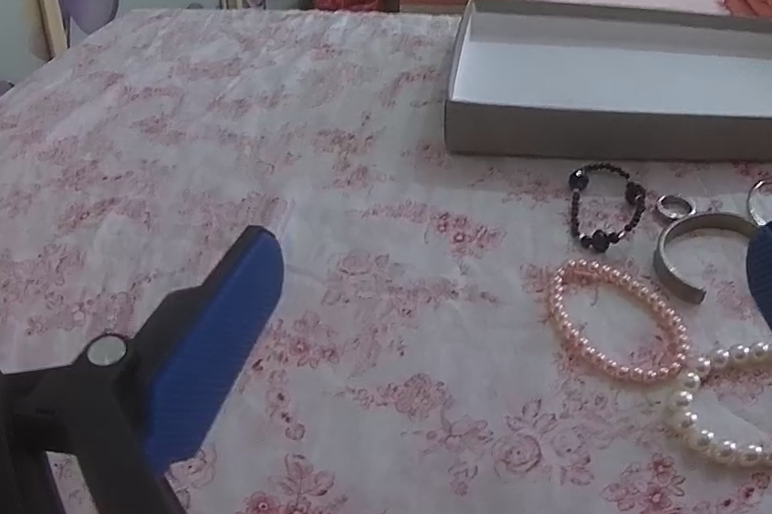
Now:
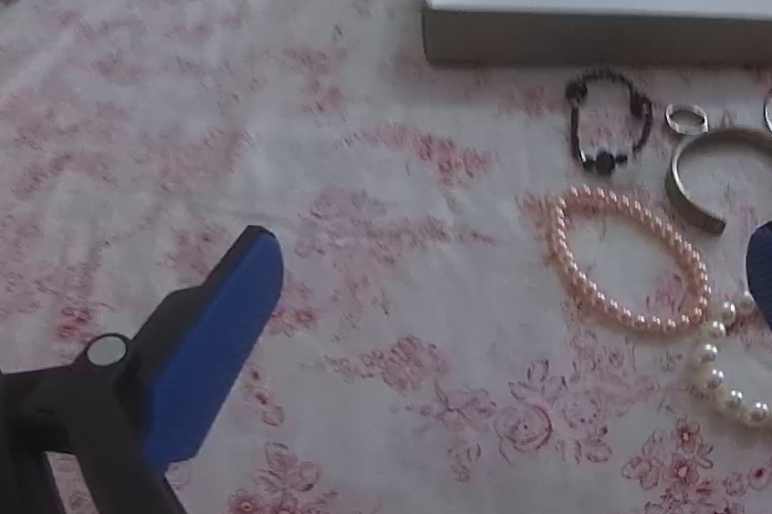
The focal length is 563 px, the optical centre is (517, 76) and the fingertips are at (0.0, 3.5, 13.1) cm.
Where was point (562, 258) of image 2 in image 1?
[557, 317]
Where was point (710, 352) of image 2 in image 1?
[685, 398]
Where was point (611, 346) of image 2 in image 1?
[597, 391]
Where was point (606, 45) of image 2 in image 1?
[608, 141]
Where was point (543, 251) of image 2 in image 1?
[541, 311]
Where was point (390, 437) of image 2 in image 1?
[397, 455]
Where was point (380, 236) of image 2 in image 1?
[399, 292]
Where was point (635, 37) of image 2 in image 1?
[635, 134]
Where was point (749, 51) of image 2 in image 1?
[739, 148]
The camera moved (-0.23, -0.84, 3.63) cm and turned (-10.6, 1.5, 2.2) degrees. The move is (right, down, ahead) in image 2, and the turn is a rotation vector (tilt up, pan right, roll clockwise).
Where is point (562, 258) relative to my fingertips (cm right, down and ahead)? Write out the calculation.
Match in image 1: (557, 317)
Lens distortion: too large to triangulate
Estimated depth ≈ 19.6 cm
Right of the camera ≈ 1.6 cm
Down from the camera ≈ 6.6 cm
From the fingertips = (right, down, depth) - fingertips = (1.6, 6.6, 19.6) - (0.0, 3.5, 13.1) = (1.6, 3.1, 6.5) cm
Between the fingers? no
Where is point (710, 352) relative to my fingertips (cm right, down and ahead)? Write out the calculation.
Match in image 1: (685, 398)
Lens distortion: too large to triangulate
Estimated depth ≈ 15.9 cm
Right of the camera ≈ 6.3 cm
Down from the camera ≈ 9.0 cm
From the fingertips = (right, down, depth) - fingertips = (6.3, 9.0, 15.9) - (0.0, 3.5, 13.1) = (6.3, 5.5, 2.8) cm
Between the fingers? no
